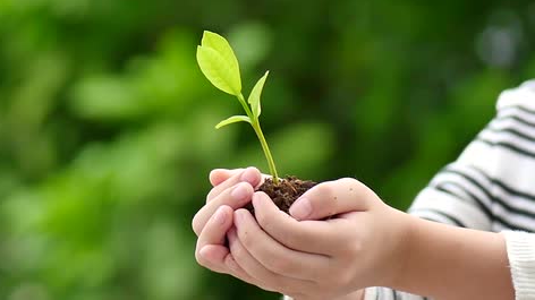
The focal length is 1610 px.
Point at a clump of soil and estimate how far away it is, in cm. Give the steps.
Position in the image: (283, 191)
Edges: (245, 206), (316, 182)
Apparent span = √((316 - 245)² + (206 - 182)²) = 75 px
True span ≈ 4.2 cm
Distance = focal length · true span / apparent span = 1610 · 4.2 / 75 = 90.2 cm
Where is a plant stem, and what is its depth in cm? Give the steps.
Position in the image: (261, 139)
Edges: (241, 94), (279, 181)
Apparent span = √((279 - 241)² + (181 - 94)²) = 95 px
True span ≈ 5.4 cm
Distance = focal length · true span / apparent span = 1610 · 5.4 / 95 = 91.5 cm
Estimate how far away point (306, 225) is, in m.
0.856
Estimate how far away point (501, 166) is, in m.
1.083
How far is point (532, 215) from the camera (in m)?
1.066
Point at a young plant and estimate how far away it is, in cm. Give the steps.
Position in the image: (232, 85)
Edges: (204, 32), (278, 182)
Apparent span = √((278 - 204)² + (182 - 32)²) = 167 px
True span ≈ 9.6 cm
Distance = focal length · true span / apparent span = 1610 · 9.6 / 167 = 92.6 cm
